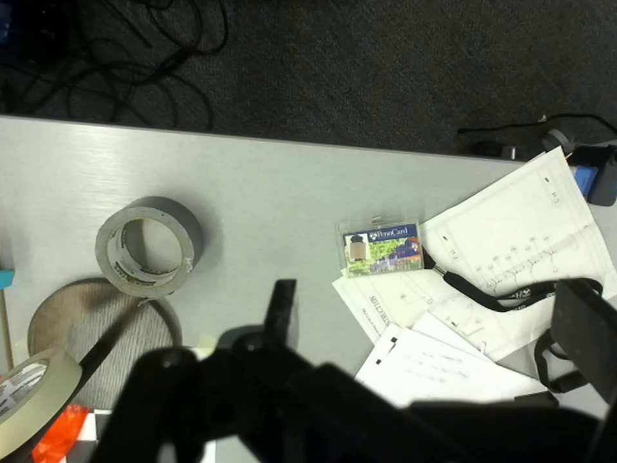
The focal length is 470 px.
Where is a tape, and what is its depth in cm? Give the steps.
Location: (141, 282)
Edge pixels: (120, 290), (176, 202)
Size in pixels = sqrt((176 - 120)^2 + (290 - 202)^2) = 104 px
Actual size: about 11.1 cm
Depth = focal length * actual size / size in pixels = 470 * 11.1 / 104 = 50.2 cm
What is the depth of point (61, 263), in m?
0.556
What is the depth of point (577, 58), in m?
1.257
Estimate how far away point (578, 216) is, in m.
0.565
